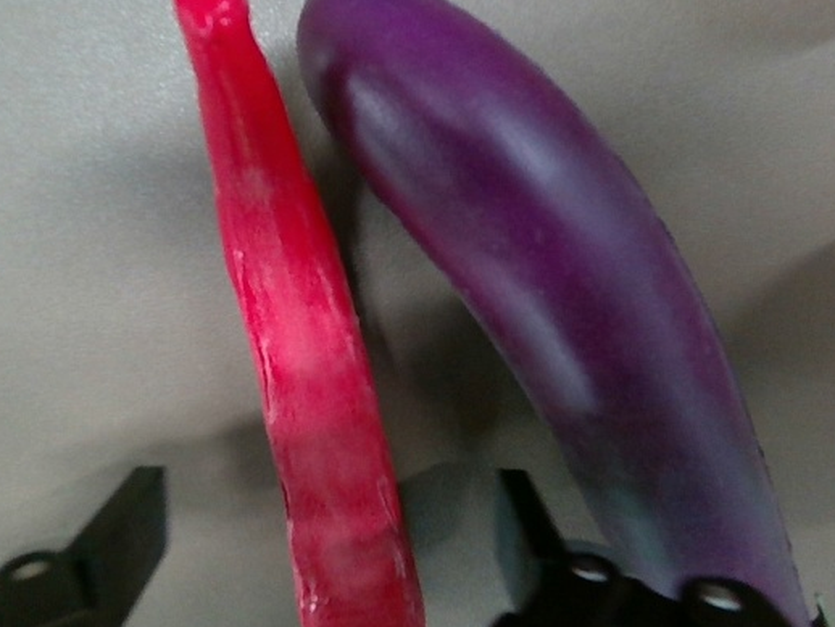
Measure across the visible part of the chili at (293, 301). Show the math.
Physical size ≈ 2.1 cm
Opposite edges: (240, 312), (348, 290)
Apparent size = √((348 − 240)² + (312 − 290)²) = 110 px
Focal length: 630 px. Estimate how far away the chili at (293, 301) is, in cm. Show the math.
Distance from the camera = focal length × physical size / apparent size = 630 × 2.1 / 110 = 12.0 cm
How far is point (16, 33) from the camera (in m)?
0.131
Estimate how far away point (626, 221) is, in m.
0.097
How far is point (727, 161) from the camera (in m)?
0.140
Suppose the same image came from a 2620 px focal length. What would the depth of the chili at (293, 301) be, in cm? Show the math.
Distance from the camera = focal length × physical size / apparent size = 2620 × 2.1 / 110 = 50.0 cm
